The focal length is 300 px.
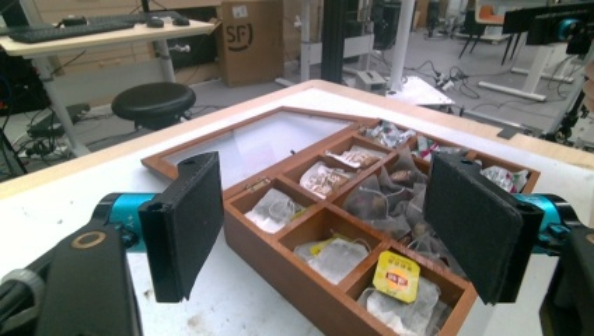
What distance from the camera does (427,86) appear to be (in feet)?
7.793

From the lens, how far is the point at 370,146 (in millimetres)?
360

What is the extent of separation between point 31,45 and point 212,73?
1662 mm

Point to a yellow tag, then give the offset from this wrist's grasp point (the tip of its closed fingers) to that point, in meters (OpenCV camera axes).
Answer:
[395, 275], offset (0.057, 0.067, 0.091)

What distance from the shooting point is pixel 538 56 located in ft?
7.786

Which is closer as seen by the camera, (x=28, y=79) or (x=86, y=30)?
(x=86, y=30)

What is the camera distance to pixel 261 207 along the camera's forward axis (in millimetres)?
275

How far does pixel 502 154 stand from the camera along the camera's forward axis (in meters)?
0.453

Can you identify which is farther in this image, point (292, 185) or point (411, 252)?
point (292, 185)

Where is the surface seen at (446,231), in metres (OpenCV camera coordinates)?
(0.046, 0.020, 0.092)

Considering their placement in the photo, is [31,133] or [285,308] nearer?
[285,308]

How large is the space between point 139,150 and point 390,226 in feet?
1.293

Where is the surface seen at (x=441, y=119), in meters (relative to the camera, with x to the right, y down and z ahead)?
(0.276, -0.089, 0.572)

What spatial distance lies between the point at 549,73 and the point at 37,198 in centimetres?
370.6

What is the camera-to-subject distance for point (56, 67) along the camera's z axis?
2048 mm

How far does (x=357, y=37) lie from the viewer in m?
2.536

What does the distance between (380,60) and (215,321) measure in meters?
3.070

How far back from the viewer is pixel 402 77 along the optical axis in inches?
99.88
